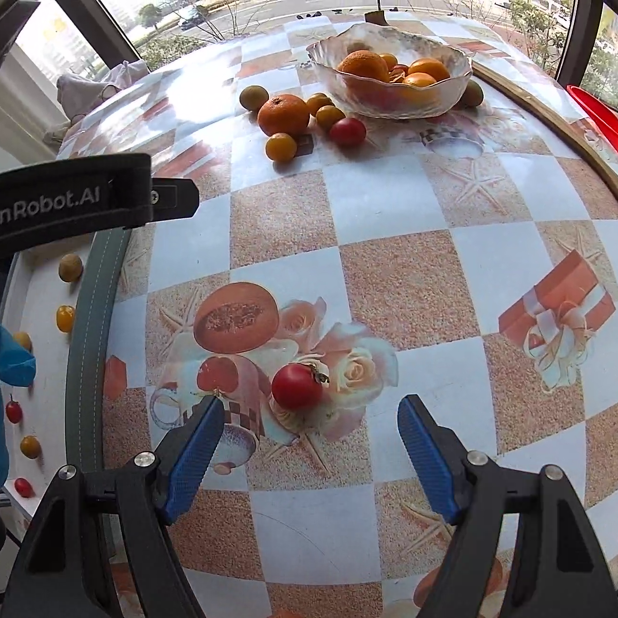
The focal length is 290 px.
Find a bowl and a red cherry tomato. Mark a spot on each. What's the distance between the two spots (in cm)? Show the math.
Bowl: pixel (363, 95), depth ≈ 14.9 cm
Red cherry tomato: pixel (297, 389), depth ≈ 12.5 cm
Difference across the image ≈ 18.7 cm
Depth difference = 14.9 − 12.5 = 2.4 cm
Distance = √(difference across the image² + depth difference²) = √(18.7² + 2.4²) = 18.9 cm
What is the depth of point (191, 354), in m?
0.16
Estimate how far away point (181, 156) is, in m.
0.21
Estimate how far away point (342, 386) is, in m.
0.14
